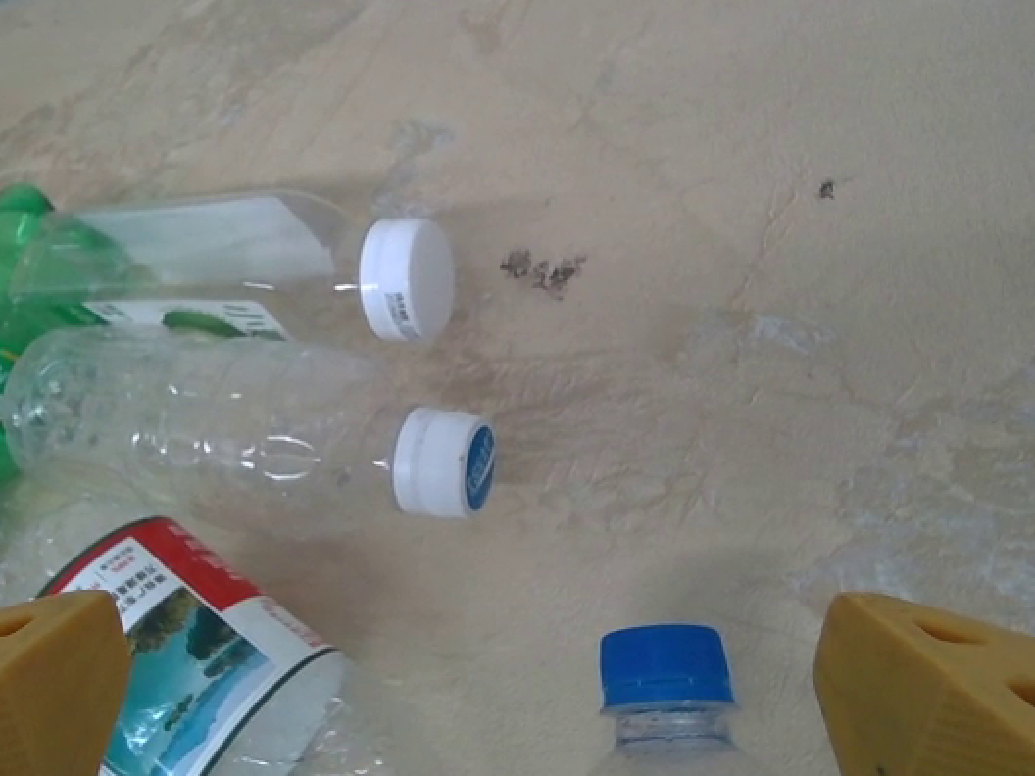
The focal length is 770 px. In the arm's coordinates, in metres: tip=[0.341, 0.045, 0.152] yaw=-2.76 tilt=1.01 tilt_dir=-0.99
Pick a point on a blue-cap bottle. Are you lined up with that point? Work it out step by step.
Blue-cap bottle: at (665, 727)
Spot straight below the gripper: (607, 698)
Offset right in the image: about 0.013 m
Offset up in the image: about -0.006 m
Image right, in the arm's axes = (cos(yaw), sin(yaw)) = (cos(-2.76), sin(-2.76)) = (-0.928, -0.372)
Image up, in the arm's axes = (-sin(yaw), cos(yaw)) = (0.372, -0.928)
Move = offset right * image right + offset up * image up = 0.013 * (-0.928, -0.372) + (-0.006) * (0.372, -0.928) = (-0.014, 0.001) m
Target = tip + move = (0.341, 0.045) + (-0.014, 0.001) = (0.327, 0.046) m
Length of the move = sqrt((-0.014)^2 + 0.001^2) = 0.014 m
Lined up (within 0.02 m)? 0.014 < 0.02, so yes
